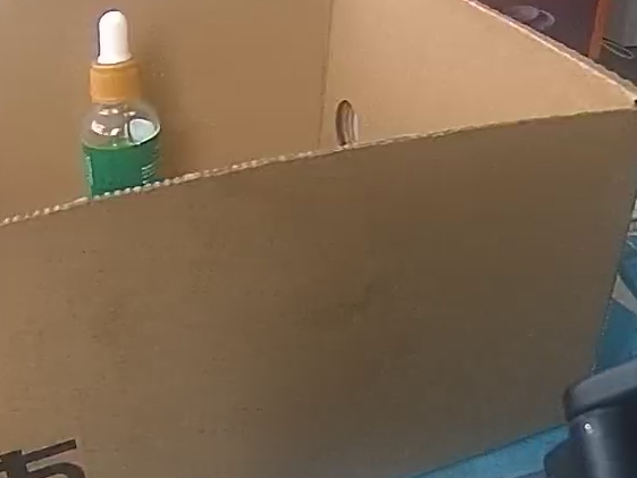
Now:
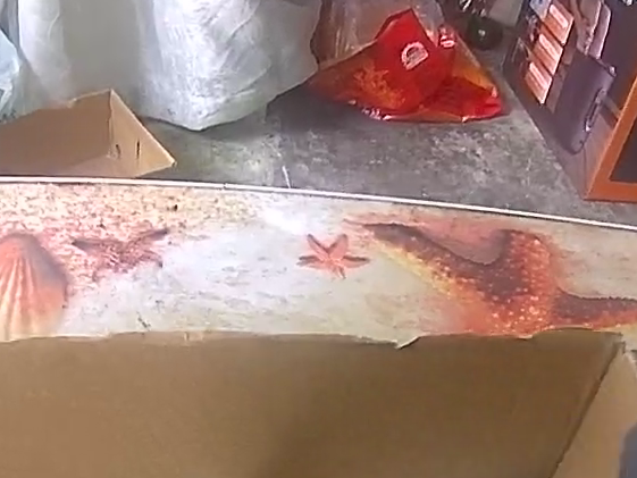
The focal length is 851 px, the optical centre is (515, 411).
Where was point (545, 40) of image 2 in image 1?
hidden
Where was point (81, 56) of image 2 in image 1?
out of view
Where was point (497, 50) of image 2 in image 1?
hidden
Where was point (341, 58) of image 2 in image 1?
hidden
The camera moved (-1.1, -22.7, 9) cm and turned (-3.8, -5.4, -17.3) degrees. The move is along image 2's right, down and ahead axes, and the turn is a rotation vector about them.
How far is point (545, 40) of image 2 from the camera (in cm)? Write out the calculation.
In image 1: hidden, so can't triangulate
Depth ≈ 148.4 cm
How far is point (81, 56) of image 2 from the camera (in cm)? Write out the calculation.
In image 1: out of view, so can't triangulate
Depth ≈ 103.5 cm
